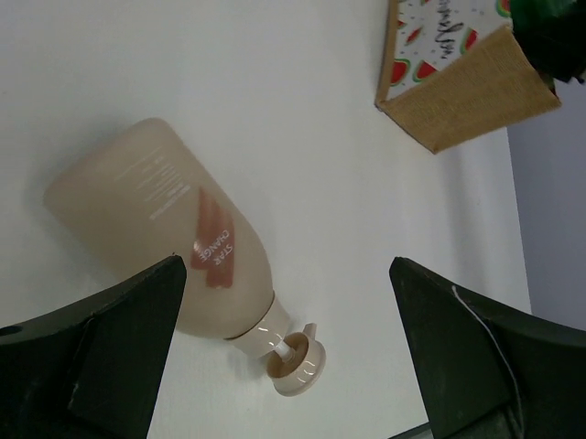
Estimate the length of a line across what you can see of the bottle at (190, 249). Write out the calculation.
Actual size: about 20.3 cm
Edge pixels: (93, 152), (318, 377)
Apparent size = sqrt((318 - 93)^2 + (377 - 152)^2) = 318 px
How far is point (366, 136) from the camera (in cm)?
42.2
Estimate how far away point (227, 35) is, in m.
0.32
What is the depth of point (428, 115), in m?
0.46
